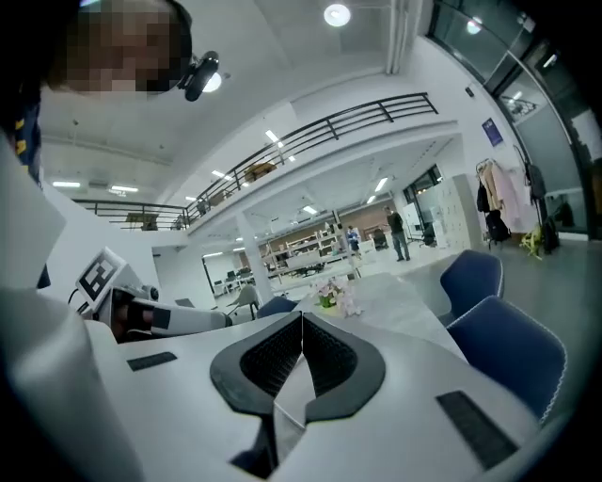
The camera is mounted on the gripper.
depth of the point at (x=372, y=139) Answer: roughly 2.19 metres
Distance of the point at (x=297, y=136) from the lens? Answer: roughly 2.92 metres
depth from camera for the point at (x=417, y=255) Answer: roughly 3.72 metres
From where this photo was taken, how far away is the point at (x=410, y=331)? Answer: roughly 0.35 metres
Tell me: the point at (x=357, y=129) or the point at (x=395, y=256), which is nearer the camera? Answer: the point at (x=357, y=129)
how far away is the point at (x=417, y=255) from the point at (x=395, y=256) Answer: roughly 0.87 metres
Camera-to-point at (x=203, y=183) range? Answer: roughly 5.20 metres
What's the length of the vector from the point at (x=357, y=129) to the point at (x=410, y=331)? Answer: roughly 3.45 metres
